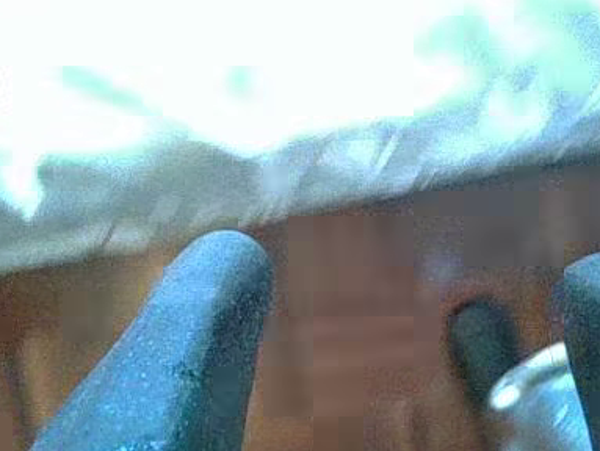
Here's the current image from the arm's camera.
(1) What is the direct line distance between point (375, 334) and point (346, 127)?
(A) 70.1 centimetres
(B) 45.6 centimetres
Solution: B
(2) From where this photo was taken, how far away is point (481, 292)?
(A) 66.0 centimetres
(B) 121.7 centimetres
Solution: A
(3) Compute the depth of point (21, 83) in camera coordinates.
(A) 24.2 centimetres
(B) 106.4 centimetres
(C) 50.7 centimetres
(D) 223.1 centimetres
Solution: A
